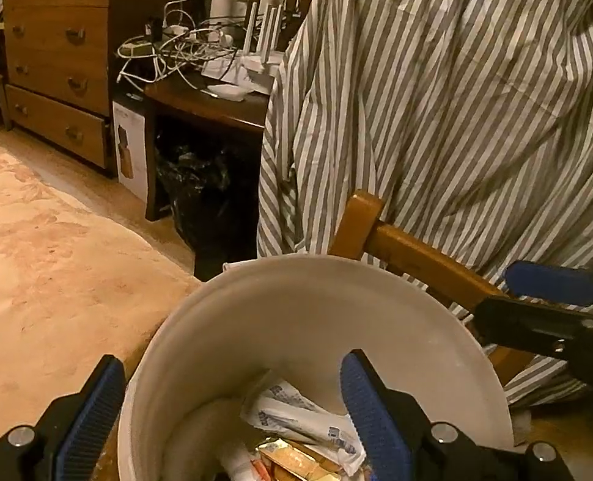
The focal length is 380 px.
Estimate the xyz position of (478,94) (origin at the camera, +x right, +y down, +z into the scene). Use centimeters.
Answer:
(31.1, -24.4, 54.1)

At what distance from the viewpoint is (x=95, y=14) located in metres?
0.85

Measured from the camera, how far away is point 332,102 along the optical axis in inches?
24.69

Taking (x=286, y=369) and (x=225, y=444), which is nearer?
(x=225, y=444)

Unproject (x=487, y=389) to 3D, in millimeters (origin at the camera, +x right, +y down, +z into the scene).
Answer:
(143, 103, 231)

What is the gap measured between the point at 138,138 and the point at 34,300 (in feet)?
2.98

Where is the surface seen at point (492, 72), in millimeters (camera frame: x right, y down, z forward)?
(332, -277, 513)

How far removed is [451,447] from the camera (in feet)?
0.23

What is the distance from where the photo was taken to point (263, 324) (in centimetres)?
30.1

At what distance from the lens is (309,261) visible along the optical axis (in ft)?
0.92

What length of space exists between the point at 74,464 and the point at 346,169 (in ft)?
2.02

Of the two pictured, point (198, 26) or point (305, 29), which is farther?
point (198, 26)

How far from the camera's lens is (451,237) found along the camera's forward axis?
0.65m

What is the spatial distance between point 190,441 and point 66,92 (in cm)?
129.4

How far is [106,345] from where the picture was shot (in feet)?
0.70

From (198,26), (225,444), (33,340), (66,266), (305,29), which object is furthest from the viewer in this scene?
(198,26)

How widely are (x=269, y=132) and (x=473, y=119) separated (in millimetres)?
386

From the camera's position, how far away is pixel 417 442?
74mm

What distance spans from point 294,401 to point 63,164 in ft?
4.39

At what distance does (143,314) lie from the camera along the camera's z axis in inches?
9.48

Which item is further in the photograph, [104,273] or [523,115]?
[523,115]

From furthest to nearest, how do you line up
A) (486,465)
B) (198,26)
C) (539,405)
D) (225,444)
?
(198,26), (539,405), (225,444), (486,465)

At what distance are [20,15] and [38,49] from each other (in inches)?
8.46
